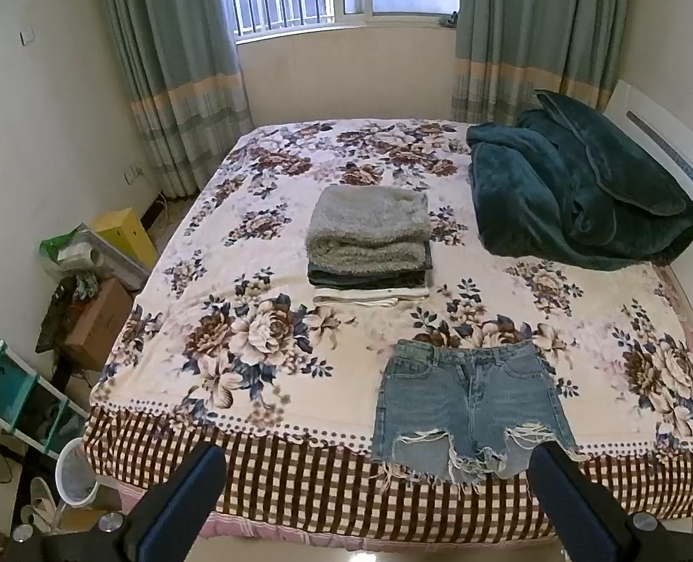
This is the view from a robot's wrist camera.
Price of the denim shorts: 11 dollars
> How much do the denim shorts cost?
The denim shorts cost 11 dollars.
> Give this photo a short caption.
Denim shorts and folded laundry on a bed
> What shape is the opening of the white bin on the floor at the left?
The opening of the white bin is round.
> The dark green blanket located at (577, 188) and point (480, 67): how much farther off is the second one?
0.68 meters
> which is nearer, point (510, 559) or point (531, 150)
Point (510, 559)
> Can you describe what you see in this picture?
A bedroom with a bed covered in a floral spread, holding a folded stack of fabric items, a pair of frayed denim shorts and a bunched dark teal blanket, with curtains and a window behind.
